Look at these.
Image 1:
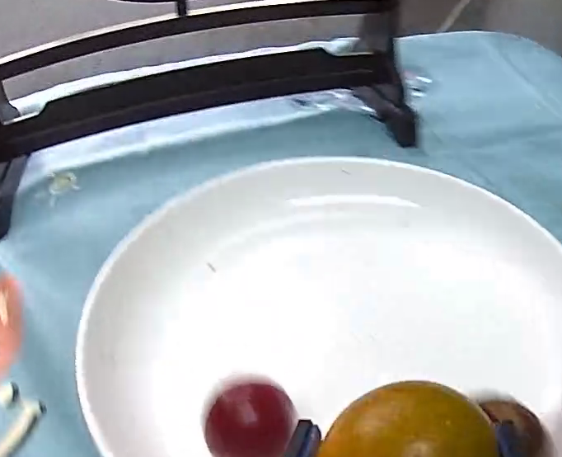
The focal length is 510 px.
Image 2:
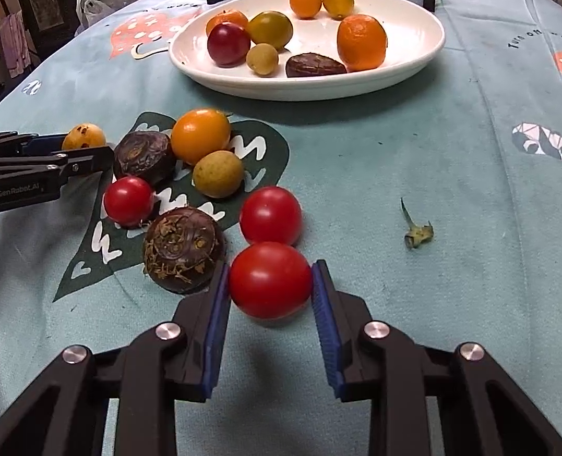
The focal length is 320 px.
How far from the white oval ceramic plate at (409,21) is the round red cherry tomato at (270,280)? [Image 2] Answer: The distance separating the round red cherry tomato at (270,280) and the white oval ceramic plate at (409,21) is roughly 30.0 cm.
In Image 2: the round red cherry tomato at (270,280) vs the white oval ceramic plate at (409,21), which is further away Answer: Of the round red cherry tomato at (270,280) and the white oval ceramic plate at (409,21), the more remote from the camera is the white oval ceramic plate.
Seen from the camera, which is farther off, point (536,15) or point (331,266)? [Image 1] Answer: Measured from the camera, the farther of point (536,15) and point (331,266) is point (536,15).
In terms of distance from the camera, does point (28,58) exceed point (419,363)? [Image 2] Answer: Yes.
